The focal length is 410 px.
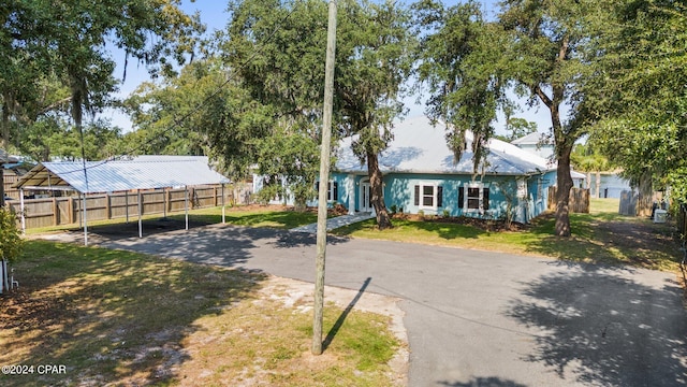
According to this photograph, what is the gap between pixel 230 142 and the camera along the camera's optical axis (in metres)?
14.0

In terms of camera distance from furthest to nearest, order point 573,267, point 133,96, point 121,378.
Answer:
point 133,96 > point 573,267 > point 121,378

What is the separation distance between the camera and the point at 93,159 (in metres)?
35.0

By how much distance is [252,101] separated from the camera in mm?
13602

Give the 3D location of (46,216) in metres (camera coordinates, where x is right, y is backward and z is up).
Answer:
(-14.38, -19.62, -1.12)

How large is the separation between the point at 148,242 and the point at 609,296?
15557 millimetres

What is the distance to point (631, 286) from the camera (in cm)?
1048

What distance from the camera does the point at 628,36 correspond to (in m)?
9.89

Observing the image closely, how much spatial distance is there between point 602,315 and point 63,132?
38387mm

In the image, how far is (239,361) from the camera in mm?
6234

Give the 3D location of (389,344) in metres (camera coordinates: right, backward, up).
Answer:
(0.79, -7.00, -2.61)

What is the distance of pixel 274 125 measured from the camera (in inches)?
521

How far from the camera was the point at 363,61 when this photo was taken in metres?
13.9

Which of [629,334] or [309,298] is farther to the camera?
[309,298]

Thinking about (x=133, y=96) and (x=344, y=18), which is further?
(x=133, y=96)

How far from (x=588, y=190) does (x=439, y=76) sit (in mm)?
17809

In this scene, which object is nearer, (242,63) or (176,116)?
(242,63)

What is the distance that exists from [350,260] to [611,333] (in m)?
7.32

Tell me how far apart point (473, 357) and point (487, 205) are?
15.6 m

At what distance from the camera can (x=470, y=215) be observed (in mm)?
21344

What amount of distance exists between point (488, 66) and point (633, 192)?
55.0ft

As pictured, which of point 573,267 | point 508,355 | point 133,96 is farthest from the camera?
point 133,96

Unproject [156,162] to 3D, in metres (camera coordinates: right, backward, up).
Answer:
(-9.04, -19.55, 1.48)
